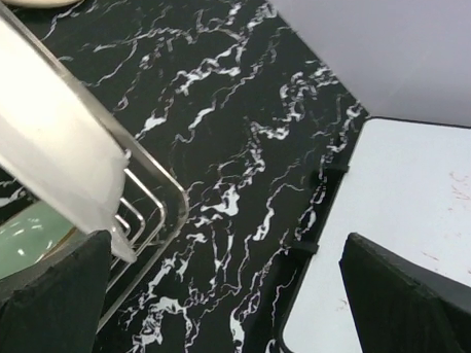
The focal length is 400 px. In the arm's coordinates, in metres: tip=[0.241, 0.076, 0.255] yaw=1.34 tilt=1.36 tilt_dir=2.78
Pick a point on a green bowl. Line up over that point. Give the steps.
Green bowl: at (34, 234)
Where the gripper would land: (71, 319)
Error right in the image ~ -0.046 m
Error up in the image ~ 0.049 m
Image right, in the arm's axes = (cos(yaw), sin(yaw)) = (cos(1.34), sin(1.34)) = (0.229, 0.973)
Image up, in the arm's axes = (-sin(yaw), cos(yaw)) = (-0.973, 0.229)
Move = error right * image right + error up * image up = -0.046 * (0.229, 0.973) + 0.049 * (-0.973, 0.229) = (-0.058, -0.034) m
Goal = tip + move = (0.241, 0.076) + (-0.058, -0.034) = (0.183, 0.042) m
Distance to move = sqrt((-0.058)**2 + (-0.034)**2) = 0.067 m
Lined up to begin with (within 0.02 m)? 0.067 >= 0.02, so no
